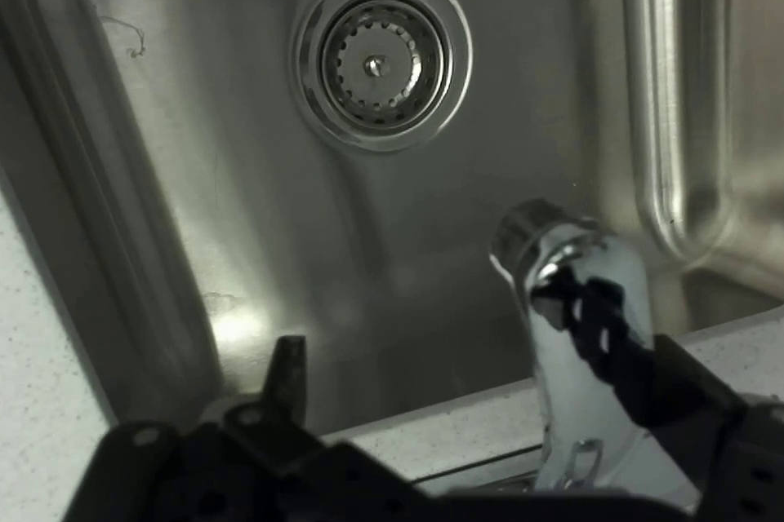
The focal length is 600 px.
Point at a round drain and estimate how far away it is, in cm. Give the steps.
Position in the image: (383, 51)
Edges: (296, 67), (469, 67)
Size in the image = 469 − 296 = 173 px
Actual size ≈ 12.2 cm
Depth = focal length × actual size / size in the image = 600 × 12.2 / 173 = 42.3 cm
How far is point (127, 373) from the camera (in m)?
0.342
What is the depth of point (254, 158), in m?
0.407
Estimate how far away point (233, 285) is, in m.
0.429
